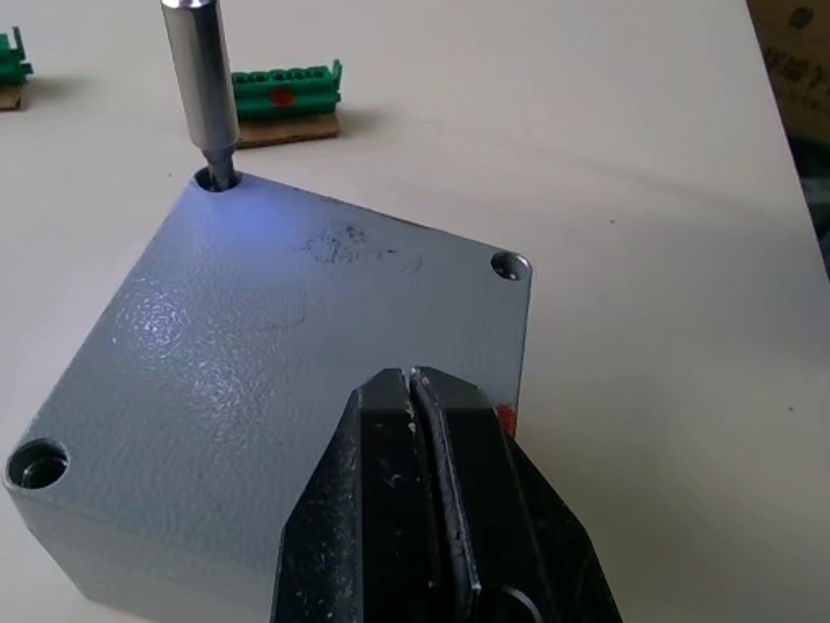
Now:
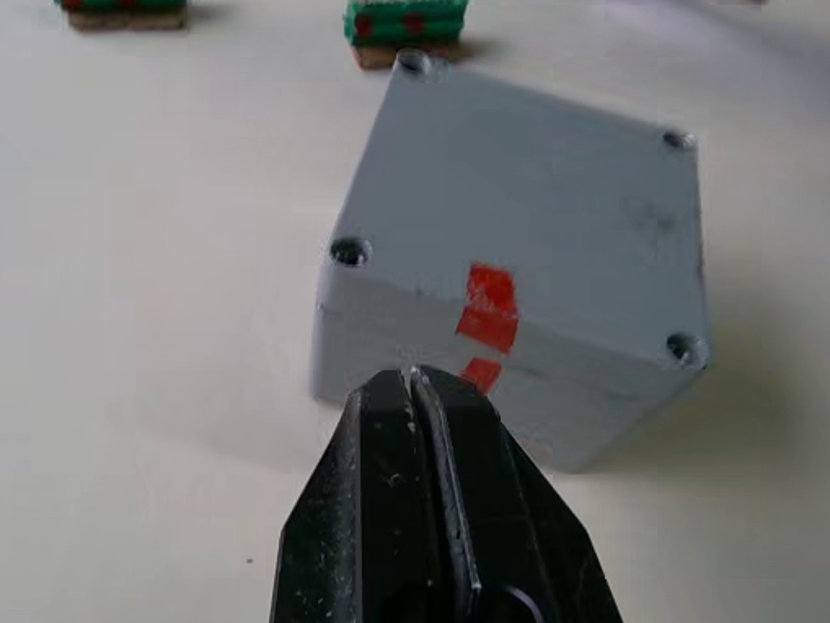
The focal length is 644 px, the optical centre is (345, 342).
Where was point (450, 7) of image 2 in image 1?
[322, 80]
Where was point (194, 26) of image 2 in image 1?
[33, 105]
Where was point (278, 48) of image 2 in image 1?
[128, 127]
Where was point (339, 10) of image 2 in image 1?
hidden
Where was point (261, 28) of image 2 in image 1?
[112, 105]
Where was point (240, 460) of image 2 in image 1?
out of view
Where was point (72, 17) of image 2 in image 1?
out of view
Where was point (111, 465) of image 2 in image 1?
out of view
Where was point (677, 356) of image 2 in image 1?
hidden
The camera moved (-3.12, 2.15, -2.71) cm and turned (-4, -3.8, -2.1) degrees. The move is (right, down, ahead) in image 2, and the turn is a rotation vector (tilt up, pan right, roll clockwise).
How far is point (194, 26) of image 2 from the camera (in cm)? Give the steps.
Match in image 1: (33, 105)
Lens distortion: small
Without the rotation = (33, 105) rotated by (4, 3.8, 2.1) degrees = (86, 50)
Shift in x = 86 − 194 = -108 px
Pixels from centre = 86 − 345 = -259 px
Depth = (focal length × move right − pixels from centre × move ahead) / shift = (644 × (-3.12) − (-259) × (-2.71)) / (-108) = (-2009.28 − 701.89) / (-108) = -2711.17 / (-108) = 25.1 cm
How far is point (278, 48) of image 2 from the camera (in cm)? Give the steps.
Match in image 1: (128, 127)
Lens distortion: small
Without the rotation = (128, 127) rotated by (4, 3.8, 2.1) degrees = (178, 73)
Shift in x = 178 − 278 = -100 px
Pixels from centre = 178 − 345 = -167 px
Depth = (focal length × move right − pixels from centre × move ahead) / shift = (644 × (-3.12) − (-167) × (-2.71)) / (-100) = (-2009.28 − 452.57) / (-100) = -2461.85 / (-100) = 24.6 cm
